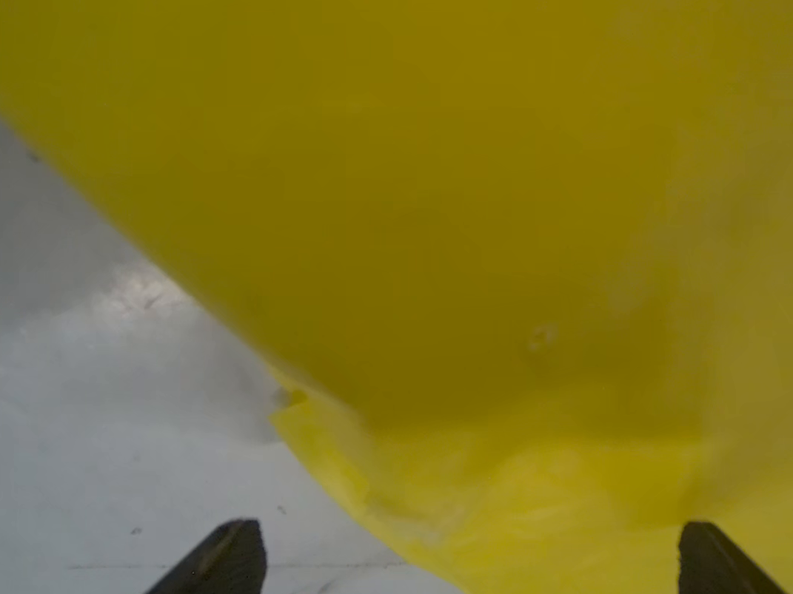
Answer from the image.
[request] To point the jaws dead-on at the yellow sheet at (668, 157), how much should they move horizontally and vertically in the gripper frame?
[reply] 0.033 metres to the right, then 0.065 metres up.
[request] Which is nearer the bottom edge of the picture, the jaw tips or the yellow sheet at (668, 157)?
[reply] The jaw tips.
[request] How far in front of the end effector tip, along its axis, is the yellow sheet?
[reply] 0.022 metres.
